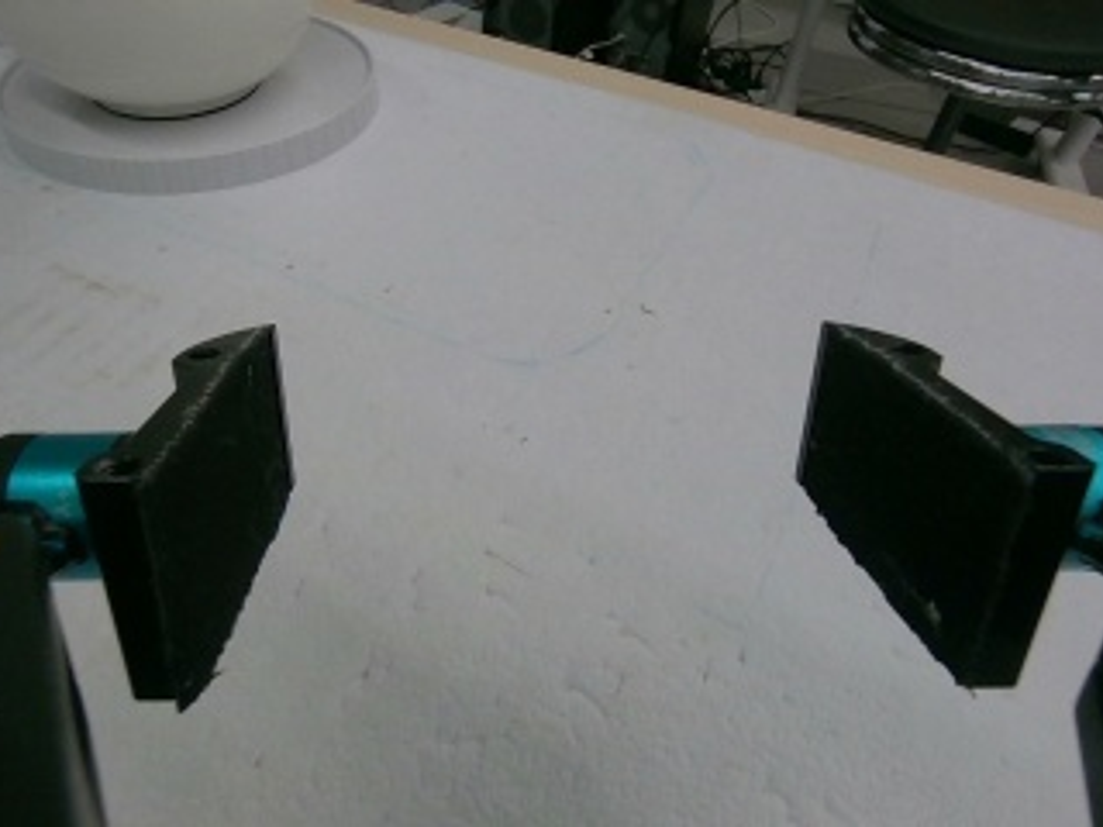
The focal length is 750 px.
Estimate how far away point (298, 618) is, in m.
0.178
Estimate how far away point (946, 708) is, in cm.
16.8
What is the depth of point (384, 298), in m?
0.260
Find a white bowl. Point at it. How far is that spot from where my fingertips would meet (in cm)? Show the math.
Where the fingertips would meet: pixel (544, 456), depth ≈ 11.2 cm
White bowl: pixel (163, 60), depth ≈ 27.9 cm
Ahead = object depth − fingertip depth = 27.9 − 11.2 = 16.7 cm
Right of the fingertips ≈ -12.9 cm
Down from the fingertips ≈ -13.9 cm
Distance = √(ahead² + right² + down²) = √(16.7² + (-12.9)² + (-13.9)²) = 25.3 cm
